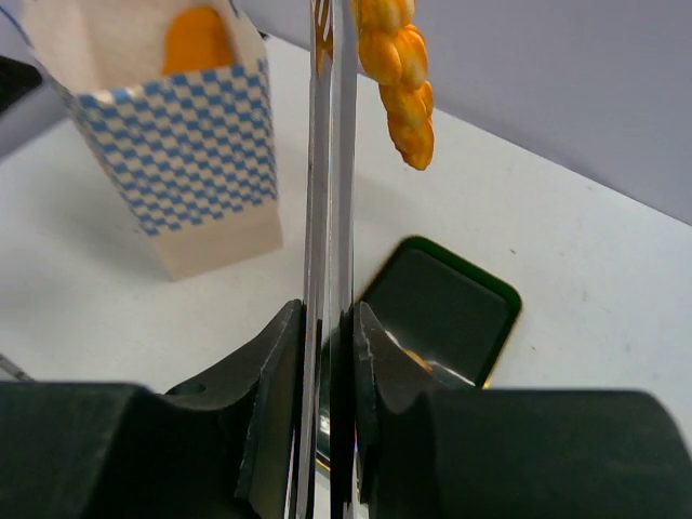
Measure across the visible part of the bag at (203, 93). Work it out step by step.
True size ≈ 16.9 cm
Edge pixels: (96, 157), (265, 57)
Size in pixels = √((265 − 96)² + (157 − 57)²) = 196 px
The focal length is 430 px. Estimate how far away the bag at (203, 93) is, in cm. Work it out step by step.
Depth = focal length × true size ÷ size in pixels = 430 × 16.9 ÷ 196 = 37.1 cm
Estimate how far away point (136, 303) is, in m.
0.523
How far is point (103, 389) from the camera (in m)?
0.034
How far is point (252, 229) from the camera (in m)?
0.517
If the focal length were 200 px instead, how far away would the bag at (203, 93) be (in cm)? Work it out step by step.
Depth = focal length × true size ÷ size in pixels = 200 × 16.9 ÷ 196 = 17.2 cm
